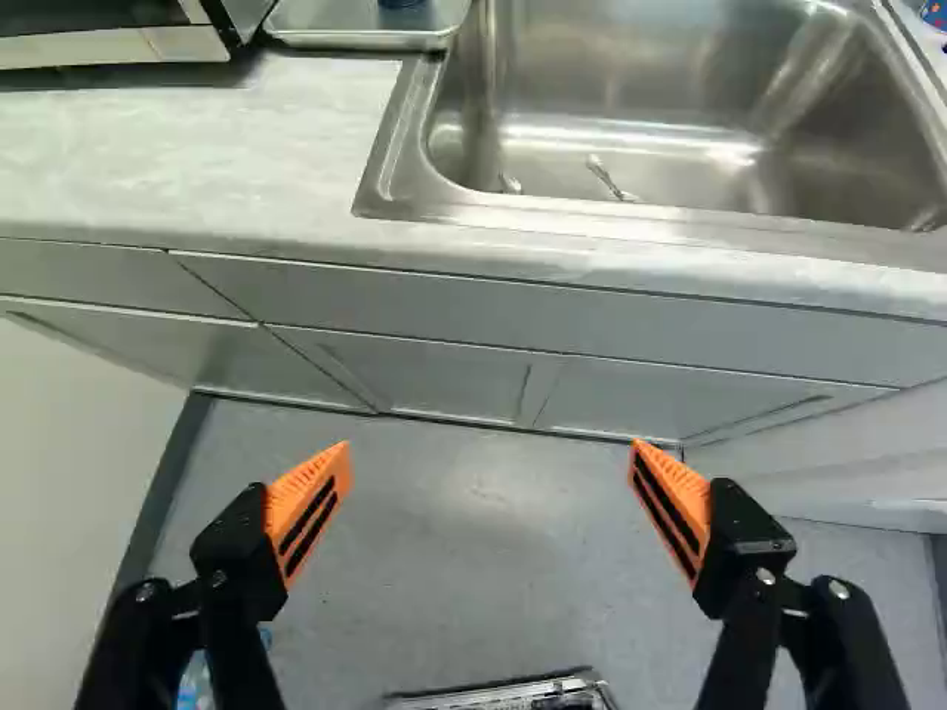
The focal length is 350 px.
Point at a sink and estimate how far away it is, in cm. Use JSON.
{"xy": [637, 73], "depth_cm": 53.7}
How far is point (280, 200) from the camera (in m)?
0.338
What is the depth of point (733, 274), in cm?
30.0
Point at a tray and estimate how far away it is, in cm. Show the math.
Pixel: (352, 39)
Endpoints: (262, 26), (457, 26)
Size in the image = 457 - 262 = 195 px
True size ≈ 22.5 cm
Distance from the camera = focal length · true size / size in the image = 350 · 22.5 / 195 = 40.4 cm
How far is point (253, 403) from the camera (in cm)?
110.8
